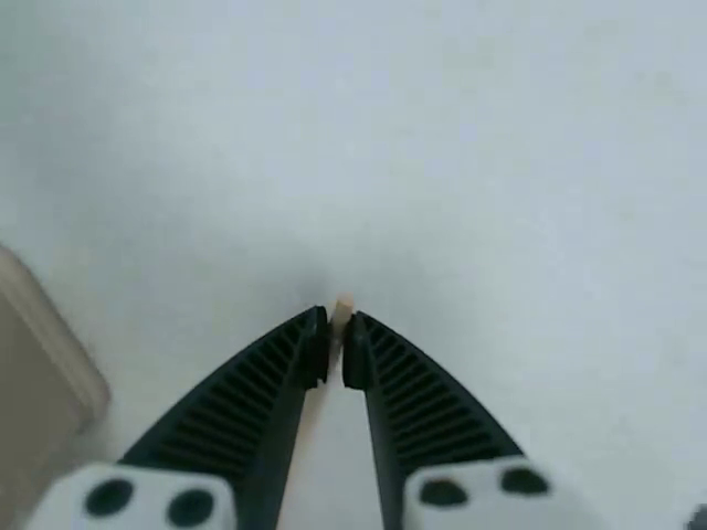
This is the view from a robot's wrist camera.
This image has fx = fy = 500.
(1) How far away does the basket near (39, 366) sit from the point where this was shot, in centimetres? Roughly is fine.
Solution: It's 13 cm away.
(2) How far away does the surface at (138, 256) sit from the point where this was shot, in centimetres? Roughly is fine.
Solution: It's 13 cm away.
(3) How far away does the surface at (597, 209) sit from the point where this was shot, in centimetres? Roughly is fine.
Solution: It's 12 cm away.
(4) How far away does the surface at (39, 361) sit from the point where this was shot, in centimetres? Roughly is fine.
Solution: It's 13 cm away.
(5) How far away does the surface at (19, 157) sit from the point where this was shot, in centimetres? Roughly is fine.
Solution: It's 12 cm away.
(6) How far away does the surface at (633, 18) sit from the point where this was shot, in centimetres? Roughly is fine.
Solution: It's 10 cm away.
